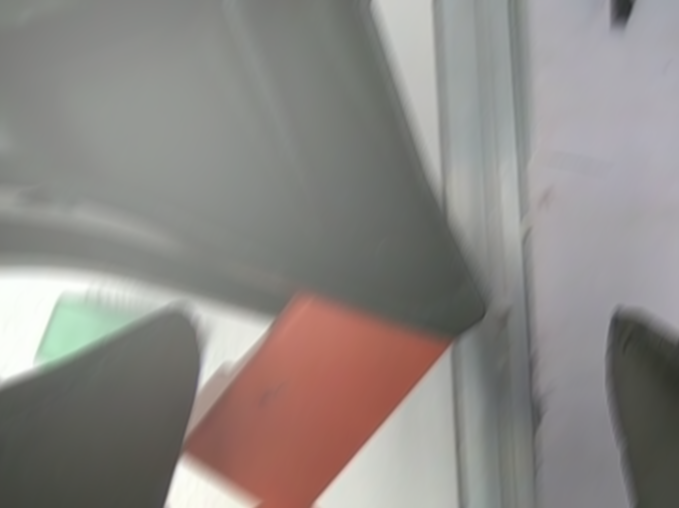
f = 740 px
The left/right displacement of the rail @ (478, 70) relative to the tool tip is 31 mm to the right.
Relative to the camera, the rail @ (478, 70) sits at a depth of 388 mm.
